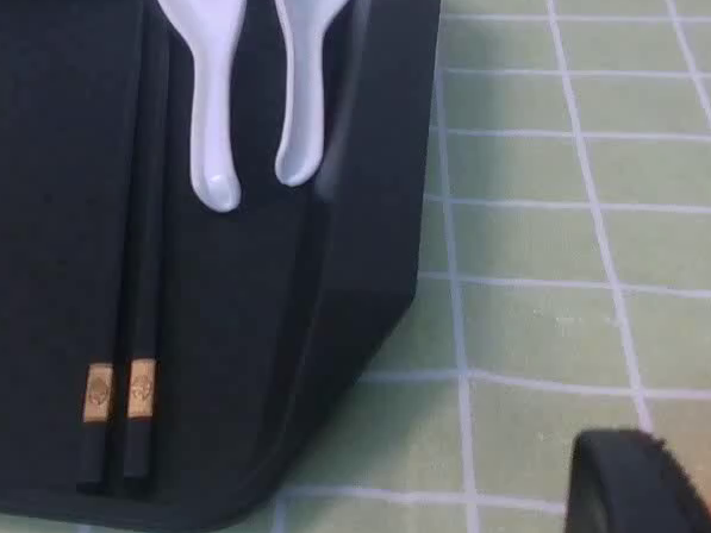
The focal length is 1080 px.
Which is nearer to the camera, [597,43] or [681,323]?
[681,323]

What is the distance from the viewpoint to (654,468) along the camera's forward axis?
113 millimetres

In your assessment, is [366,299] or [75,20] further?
[75,20]

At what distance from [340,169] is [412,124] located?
34mm

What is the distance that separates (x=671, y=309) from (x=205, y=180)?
0.504 ft

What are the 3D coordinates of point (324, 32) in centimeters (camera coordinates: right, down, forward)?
(-1.2, -8.9, 40.8)

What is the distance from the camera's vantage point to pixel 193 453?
0.292 metres

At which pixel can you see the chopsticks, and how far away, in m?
(150, 243), 0.342 m

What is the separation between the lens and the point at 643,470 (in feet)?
0.367

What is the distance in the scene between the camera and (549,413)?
32.0cm

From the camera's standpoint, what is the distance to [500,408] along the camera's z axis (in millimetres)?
319

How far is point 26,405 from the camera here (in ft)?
0.975

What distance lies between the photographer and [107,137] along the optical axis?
37.8 cm

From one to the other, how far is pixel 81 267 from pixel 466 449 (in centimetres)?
12.9

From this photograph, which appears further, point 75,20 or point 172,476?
point 75,20

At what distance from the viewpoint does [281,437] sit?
0.288m

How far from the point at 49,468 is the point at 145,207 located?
0.102m

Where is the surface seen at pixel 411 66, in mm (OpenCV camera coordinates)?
(20, -71, 383)
